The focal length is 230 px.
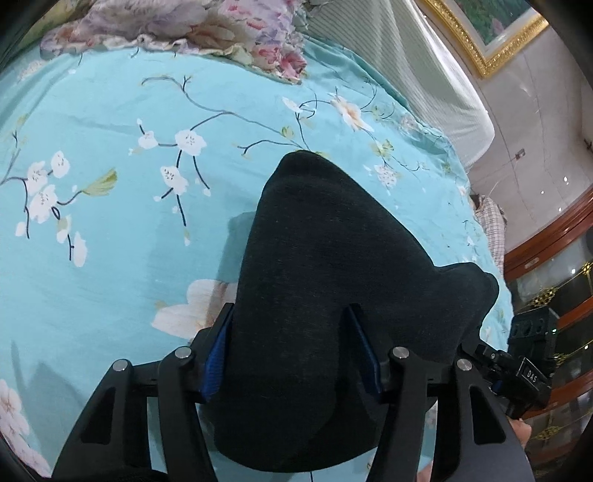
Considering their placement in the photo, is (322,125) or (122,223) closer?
(122,223)

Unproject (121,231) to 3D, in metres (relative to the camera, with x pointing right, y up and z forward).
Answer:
(-0.098, 0.010, 0.104)

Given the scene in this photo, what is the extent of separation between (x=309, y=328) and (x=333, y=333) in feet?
0.043

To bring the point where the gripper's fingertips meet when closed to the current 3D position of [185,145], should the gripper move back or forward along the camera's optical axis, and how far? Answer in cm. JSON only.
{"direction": "forward", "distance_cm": 2.3}

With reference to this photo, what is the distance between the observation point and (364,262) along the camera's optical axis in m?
0.131

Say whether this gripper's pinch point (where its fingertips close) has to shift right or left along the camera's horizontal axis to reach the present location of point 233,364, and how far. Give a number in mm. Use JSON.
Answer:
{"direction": "left", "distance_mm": 25}

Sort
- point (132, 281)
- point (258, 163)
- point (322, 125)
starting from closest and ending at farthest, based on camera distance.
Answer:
point (132, 281) < point (258, 163) < point (322, 125)

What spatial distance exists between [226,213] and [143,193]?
0.193ft

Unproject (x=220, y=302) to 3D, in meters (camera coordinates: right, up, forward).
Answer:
(-0.040, -0.030, 0.123)

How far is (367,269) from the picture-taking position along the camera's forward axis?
5.17 inches

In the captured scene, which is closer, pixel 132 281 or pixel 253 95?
pixel 132 281

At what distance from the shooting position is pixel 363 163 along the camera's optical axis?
0.994 ft

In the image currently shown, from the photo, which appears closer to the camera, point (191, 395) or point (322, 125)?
point (191, 395)

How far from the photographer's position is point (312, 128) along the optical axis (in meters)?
0.264

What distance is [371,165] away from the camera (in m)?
0.317

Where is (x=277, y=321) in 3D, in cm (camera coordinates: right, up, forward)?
(-0.6, -3.2, 9.8)

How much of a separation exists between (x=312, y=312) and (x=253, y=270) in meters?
0.035

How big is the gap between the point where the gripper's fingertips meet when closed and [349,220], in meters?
0.062

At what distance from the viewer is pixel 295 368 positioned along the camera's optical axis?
0.289ft

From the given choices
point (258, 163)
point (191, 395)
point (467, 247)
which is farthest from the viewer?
point (467, 247)

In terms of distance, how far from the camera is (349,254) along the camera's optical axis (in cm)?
12.8

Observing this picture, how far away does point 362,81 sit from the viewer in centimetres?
40.2

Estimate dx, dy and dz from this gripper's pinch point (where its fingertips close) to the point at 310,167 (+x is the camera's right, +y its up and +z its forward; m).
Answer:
(0.012, 0.085, 0.005)

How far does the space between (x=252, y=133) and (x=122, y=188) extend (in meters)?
0.133

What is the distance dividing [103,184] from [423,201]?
1.423ft

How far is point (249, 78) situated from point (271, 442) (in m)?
0.357

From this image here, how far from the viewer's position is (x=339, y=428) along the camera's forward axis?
7.8cm
